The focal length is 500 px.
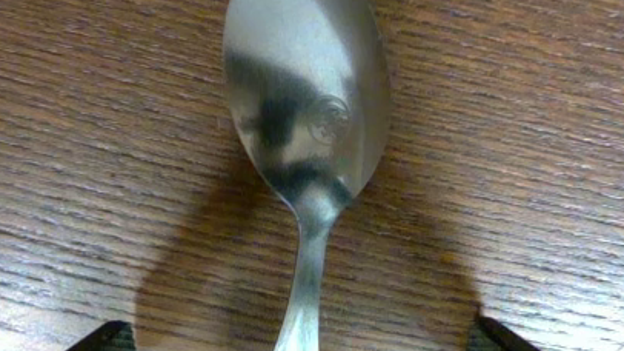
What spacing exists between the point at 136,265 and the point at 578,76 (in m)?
0.087

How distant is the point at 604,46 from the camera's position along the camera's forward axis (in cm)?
8.4

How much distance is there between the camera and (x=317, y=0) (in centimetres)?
7.8

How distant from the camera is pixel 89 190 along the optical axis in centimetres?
9.2

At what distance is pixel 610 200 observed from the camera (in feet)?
0.299

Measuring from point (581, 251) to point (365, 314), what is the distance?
0.042 meters

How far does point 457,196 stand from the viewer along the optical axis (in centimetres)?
9.1

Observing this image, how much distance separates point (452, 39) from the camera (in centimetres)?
8.4

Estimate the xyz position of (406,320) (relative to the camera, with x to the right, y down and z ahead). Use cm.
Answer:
(1.8, 2.9, 9.9)

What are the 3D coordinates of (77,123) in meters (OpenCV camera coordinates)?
(-0.042, -0.009, 0.088)

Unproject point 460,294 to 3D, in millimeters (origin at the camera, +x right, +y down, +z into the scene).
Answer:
(29, 23, 97)

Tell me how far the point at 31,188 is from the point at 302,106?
0.053m

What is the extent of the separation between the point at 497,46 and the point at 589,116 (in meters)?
0.021

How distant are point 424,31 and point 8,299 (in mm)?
95

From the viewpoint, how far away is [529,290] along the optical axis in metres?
0.096

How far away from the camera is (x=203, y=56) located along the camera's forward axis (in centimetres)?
8.5

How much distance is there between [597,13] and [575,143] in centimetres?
2.2

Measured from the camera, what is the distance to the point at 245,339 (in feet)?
0.329
